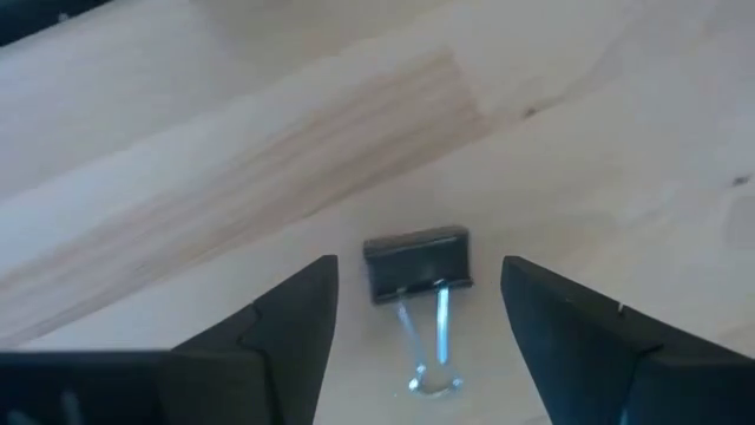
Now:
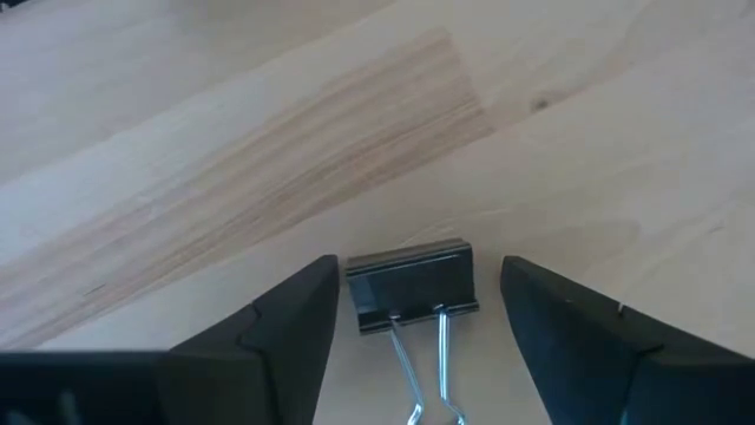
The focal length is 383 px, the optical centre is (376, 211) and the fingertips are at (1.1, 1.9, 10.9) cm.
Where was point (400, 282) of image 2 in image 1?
[407, 261]
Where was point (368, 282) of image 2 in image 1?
[380, 262]
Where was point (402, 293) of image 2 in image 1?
[409, 270]
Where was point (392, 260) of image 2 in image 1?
[400, 242]
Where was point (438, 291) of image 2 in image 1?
[439, 268]
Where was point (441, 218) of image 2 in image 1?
[442, 208]
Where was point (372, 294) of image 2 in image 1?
[383, 271]
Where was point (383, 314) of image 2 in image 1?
[393, 288]
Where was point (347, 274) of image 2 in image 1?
[362, 255]
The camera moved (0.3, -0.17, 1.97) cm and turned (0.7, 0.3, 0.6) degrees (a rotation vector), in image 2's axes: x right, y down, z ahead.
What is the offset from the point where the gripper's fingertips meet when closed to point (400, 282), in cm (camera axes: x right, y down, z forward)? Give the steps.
In image 1: (407, 261)
Lens distortion: small
Corrected for the turn = (407, 261) rotated by (-0.7, -0.3, -0.6) degrees = (406, 265)
Disparity in y = 265 - 282 = -17 px
Pixels from centre = 265 - 211 = 54 px
Depth = (focal length · move down - pixels from centre · move ahead) / disparity = (383 · (-0.17) - 54 · 1.97) / (-17) = (-65.11 - 106.38) / (-17) = -171.49 / (-17) = 10.1 cm
Right of the camera = (x - centre x) · depth / focal length = (400 - 376) · 10.1 / 383 = 0.6 cm
Down from the camera = (y - centre y) · depth / focal length = (282 - 211) · 10.1 / 383 = 1.9 cm
Offset = (right, down, depth) - fingertips = (0.6, 1.9, 10.1) - (1.1, 1.9, 10.9) = (-0.5, 0.0, -0.8) cm
Would closing now pinch that exact spot? yes
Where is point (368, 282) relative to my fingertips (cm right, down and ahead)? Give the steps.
In image 1: (380, 262)
Lens distortion: small, but the parallax is too slight for a reliable depth
Depth by eye ≈ 9.9 cm
Right of the camera = (x - centre x) · depth / focal length = (368 - 376) · 9.9 / 383 = -0.2 cm
Down from the camera = (y - centre y) · depth / focal length = (282 - 211) · 9.9 / 383 = 1.8 cm
Offset = (right, down, depth) - fingertips = (-0.2, 1.8, 9.9) - (1.1, 1.9, 10.9) = (-1.3, -0.1, -1.0) cm
Would closing now pinch that exact spot? yes
